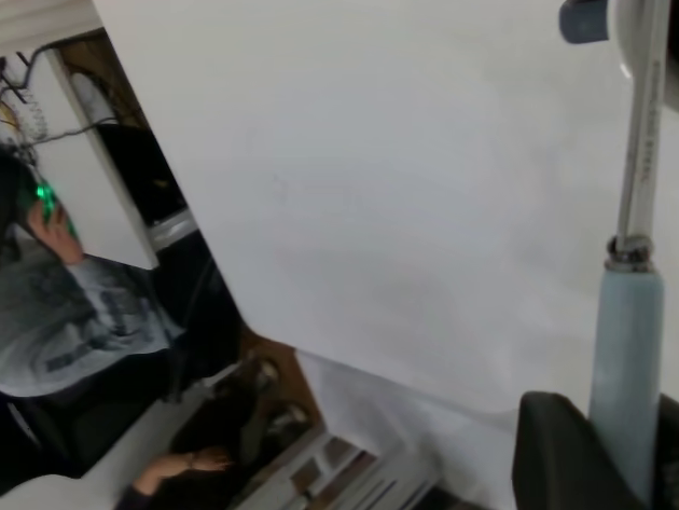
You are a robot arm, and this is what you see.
The depth of the point at (x=465, y=216) is 0.5 m.
For the point at (x=45, y=208) versus the point at (x=119, y=220), closer to the camera is the point at (x=119, y=220).
The distance from the point at (x=286, y=380) to the point at (x=465, y=216) is 2.3 m.
Between the point at (x=50, y=138) and the point at (x=268, y=141), the lens is nearest to the point at (x=268, y=141).
The estimated depth of the point at (x=286, y=380) from the camera is 2.7 m.
The distance from the camera to the point at (x=373, y=63) is 0.5 m.
Measured point to point, the point at (x=373, y=63) and the point at (x=45, y=208) are 1.3 m apart.
The distance of the point at (x=119, y=220) from the point at (x=50, y=138) is about 0.2 m.
